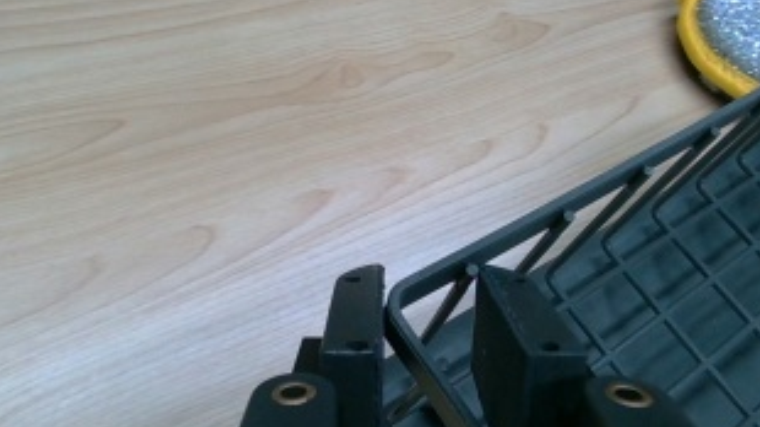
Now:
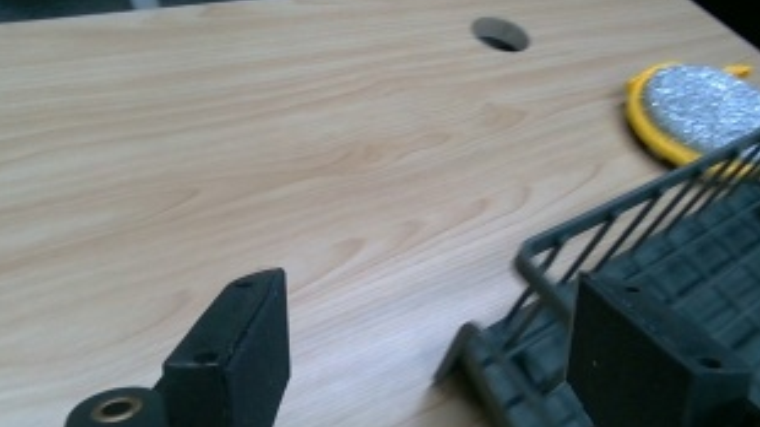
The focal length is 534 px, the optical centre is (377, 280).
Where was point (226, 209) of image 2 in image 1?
[158, 148]
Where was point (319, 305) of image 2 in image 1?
[270, 277]
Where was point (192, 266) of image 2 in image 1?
[108, 223]
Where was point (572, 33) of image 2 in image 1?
out of view
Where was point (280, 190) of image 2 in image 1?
[230, 122]
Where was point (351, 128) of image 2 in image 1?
[327, 42]
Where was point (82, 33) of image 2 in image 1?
out of view
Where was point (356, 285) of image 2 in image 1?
[319, 252]
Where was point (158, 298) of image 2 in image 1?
[61, 265]
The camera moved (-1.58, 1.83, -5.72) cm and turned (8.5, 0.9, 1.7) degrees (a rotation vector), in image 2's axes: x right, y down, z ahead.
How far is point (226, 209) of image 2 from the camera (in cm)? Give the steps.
In image 1: (158, 148)
Lens distortion: small
Without the rotation = (158, 148) rotated by (-8.5, -0.9, -1.7) degrees = (151, 236)
Disparity in x = 151 − 226 = -75 px
Pixels from centre = 151 − 377 = -226 px
Depth = (focal length × move right − pixels from centre × move ahead) / disparity = (534 × (-1.58) − (-226) × (-5.72)) / (-75) = (-843.72 − 1292.72) / (-75) = -2136.44 / (-75) = 28.5 cm
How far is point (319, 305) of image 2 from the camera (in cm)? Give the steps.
In image 1: (270, 277)
Lens distortion: small
Without the rotation = (270, 277) rotated by (-8.5, -0.9, -1.7) degrees = (261, 360)
Disparity in x = 261 − 319 = -58 px
Pixels from centre = 261 − 377 = -116 px
Depth = (focal length × move right − pixels from centre × move ahead) / disparity = (534 × (-1.58) − (-116) × (-5.72)) / (-58) = (-843.72 − 663.52) / (-58) = -1507.24 / (-58) = 26.0 cm
